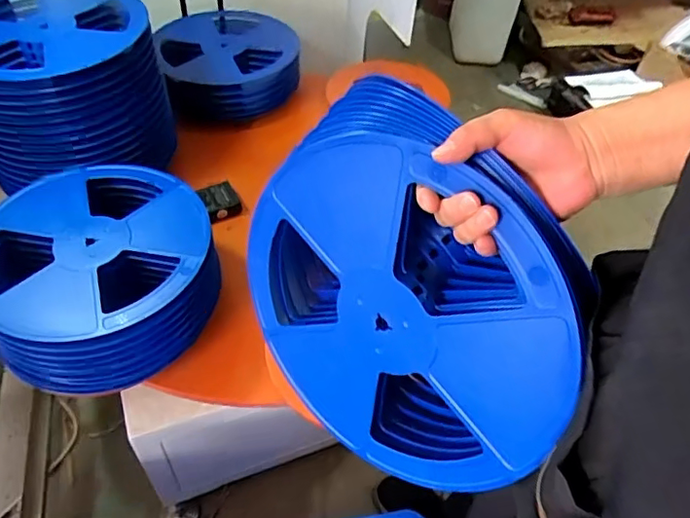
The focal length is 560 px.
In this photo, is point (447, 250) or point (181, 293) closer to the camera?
point (447, 250)

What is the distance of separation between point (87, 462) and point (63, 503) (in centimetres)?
9.2

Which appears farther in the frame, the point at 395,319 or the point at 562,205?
the point at 395,319

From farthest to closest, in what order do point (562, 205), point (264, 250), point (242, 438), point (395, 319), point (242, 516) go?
point (242, 516) > point (242, 438) > point (264, 250) > point (395, 319) > point (562, 205)

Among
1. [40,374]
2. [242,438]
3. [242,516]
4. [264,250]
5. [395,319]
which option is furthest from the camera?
[242,516]

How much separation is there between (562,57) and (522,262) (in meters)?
2.082

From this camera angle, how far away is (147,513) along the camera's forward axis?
117.2 cm

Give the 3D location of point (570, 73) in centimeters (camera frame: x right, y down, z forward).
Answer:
(84.7, -69.7, 215.5)

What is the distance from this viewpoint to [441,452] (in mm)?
523

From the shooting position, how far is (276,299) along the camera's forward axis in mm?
578

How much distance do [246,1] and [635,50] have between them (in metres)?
1.582

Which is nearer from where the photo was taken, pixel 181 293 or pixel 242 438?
pixel 181 293

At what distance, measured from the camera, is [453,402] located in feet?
1.556

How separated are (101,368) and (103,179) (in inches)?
11.97

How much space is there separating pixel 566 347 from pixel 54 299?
60.5 cm

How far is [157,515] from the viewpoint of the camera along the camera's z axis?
3.854 ft

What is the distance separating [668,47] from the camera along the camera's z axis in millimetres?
2046

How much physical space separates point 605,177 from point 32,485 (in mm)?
1284

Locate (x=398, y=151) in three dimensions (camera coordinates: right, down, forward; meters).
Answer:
(0.040, -0.080, 0.423)

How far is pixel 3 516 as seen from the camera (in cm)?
112.5

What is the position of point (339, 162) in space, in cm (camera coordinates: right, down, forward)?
(-0.5, -8.0, 46.4)

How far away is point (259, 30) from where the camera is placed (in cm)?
129.7

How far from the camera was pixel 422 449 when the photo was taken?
53.4cm
